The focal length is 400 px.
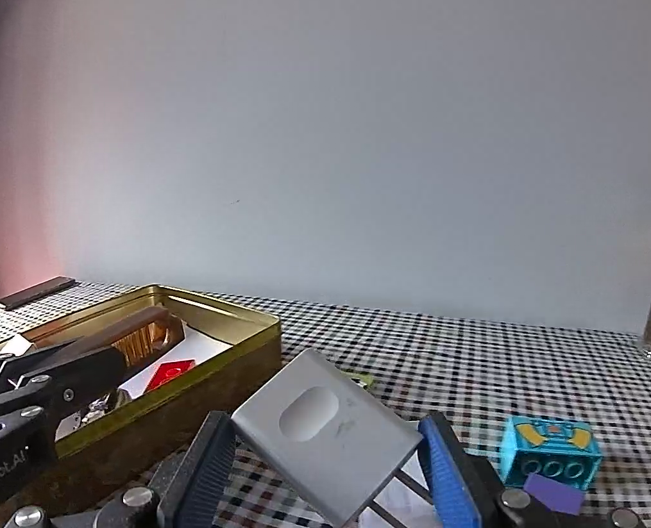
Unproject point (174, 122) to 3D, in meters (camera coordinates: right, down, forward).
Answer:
(-0.230, -0.224, 0.550)

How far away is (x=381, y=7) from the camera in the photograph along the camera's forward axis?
429 millimetres

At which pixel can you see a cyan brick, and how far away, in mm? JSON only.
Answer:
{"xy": [550, 450], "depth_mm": 188}

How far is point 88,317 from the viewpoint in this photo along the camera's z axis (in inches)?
13.76

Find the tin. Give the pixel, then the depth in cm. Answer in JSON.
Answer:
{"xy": [217, 376], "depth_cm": 26.3}

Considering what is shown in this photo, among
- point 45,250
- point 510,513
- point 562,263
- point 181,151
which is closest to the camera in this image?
point 510,513

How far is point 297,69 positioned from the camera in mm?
480

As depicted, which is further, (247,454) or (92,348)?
(247,454)

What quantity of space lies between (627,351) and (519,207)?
0.230 metres

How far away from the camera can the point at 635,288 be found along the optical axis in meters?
0.407

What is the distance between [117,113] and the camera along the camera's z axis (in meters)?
0.578

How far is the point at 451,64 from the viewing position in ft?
1.390

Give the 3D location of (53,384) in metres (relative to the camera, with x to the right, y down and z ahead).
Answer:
(-0.100, 0.040, 0.113)

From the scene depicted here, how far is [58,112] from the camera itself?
2.037 ft

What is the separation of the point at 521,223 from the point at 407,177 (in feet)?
0.501

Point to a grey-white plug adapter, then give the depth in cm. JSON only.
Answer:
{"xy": [332, 446], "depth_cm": 9.8}

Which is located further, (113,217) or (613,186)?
(113,217)

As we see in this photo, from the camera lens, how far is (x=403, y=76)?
1.458ft

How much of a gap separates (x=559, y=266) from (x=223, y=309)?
1.325ft

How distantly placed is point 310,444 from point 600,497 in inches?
8.61
